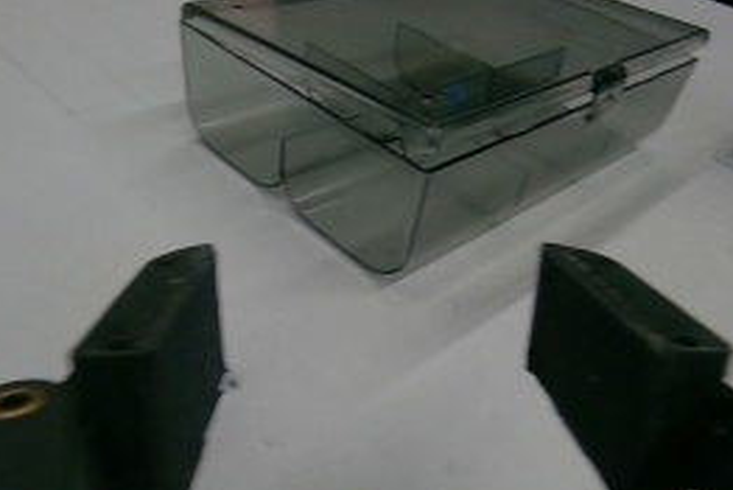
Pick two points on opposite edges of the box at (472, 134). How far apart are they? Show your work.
Real span ≈ 19.0 cm
Opposite edges: (202, 134), (644, 134)
Span in pixels = 644 - 202 = 442 px
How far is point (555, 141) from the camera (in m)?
0.211
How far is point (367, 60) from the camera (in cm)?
29.7
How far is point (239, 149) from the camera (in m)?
0.228
